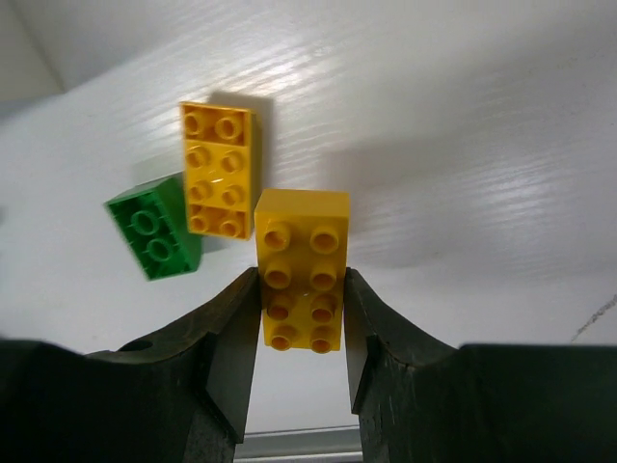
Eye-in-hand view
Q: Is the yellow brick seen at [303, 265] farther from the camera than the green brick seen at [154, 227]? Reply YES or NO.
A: NO
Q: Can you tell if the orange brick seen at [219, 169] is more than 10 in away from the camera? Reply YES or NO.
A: NO
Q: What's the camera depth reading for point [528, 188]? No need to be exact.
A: 7 in
